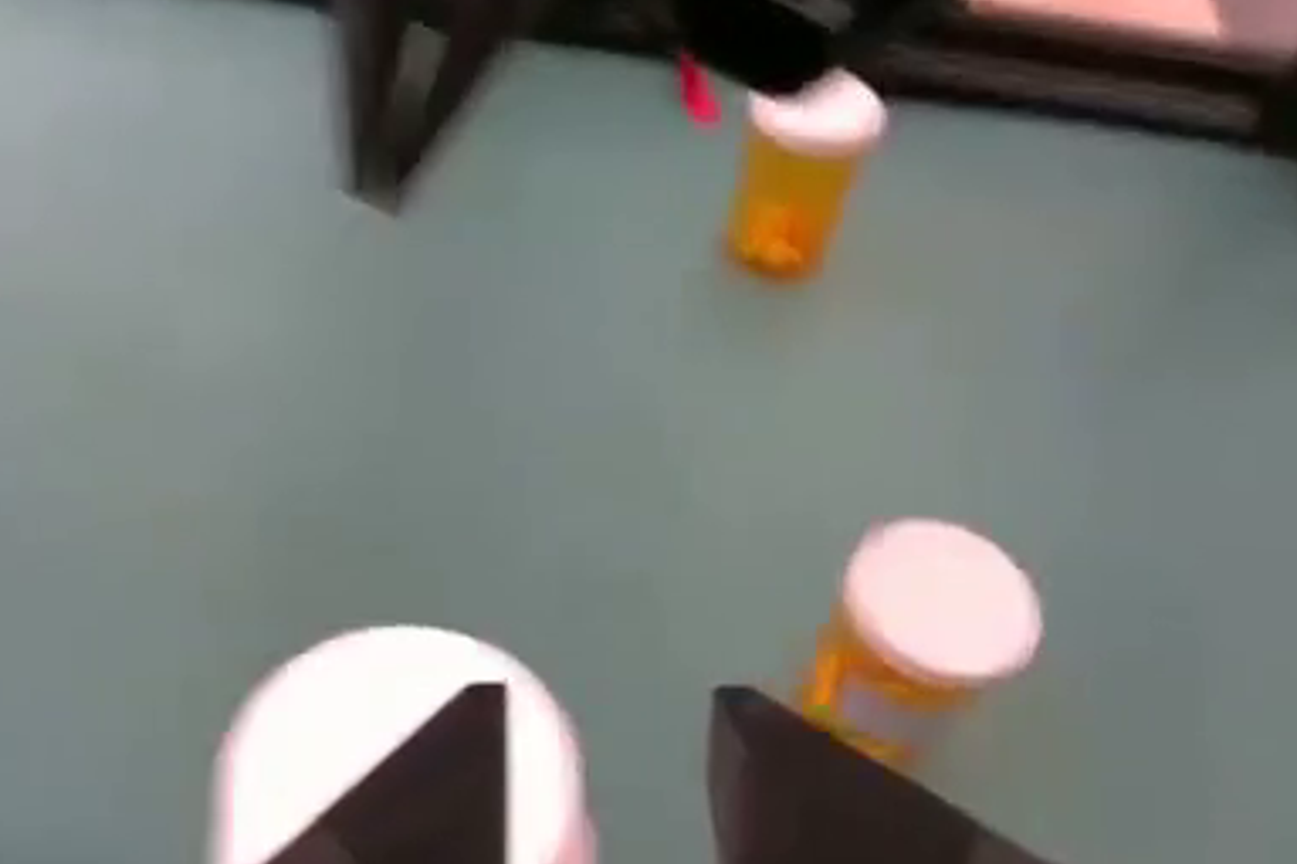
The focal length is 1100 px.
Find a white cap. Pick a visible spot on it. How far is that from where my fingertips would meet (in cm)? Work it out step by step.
Where the fingertips would meet: pixel (616, 730), depth ≈ 11.0 cm
White cap: pixel (936, 594), depth ≈ 26.1 cm
Ahead = object depth - fingertip depth = 26.1 - 11.0 = 15.1 cm
Right of the fingertips ≈ 9.1 cm
Down from the fingertips ≈ -0.6 cm
Distance = √(ahead² + right² + down²) = √(15.1² + 9.1² + (-0.6)²) = 17.6 cm
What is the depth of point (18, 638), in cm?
31.1
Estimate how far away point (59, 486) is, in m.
0.343
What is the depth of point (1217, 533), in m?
0.364
